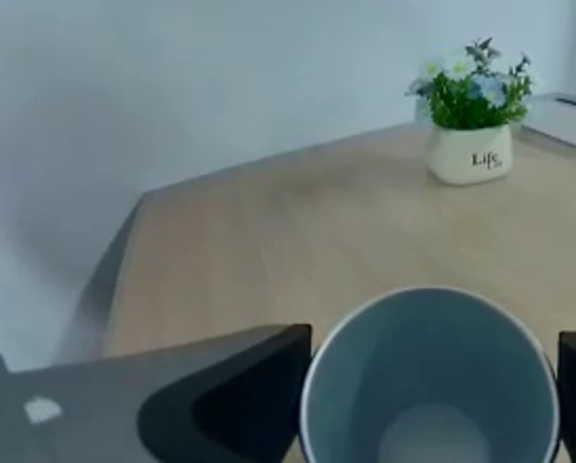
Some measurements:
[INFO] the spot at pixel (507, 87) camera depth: 28.0 cm
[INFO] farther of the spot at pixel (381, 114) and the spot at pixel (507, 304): the spot at pixel (381, 114)
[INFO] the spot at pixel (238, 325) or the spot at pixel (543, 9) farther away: the spot at pixel (543, 9)
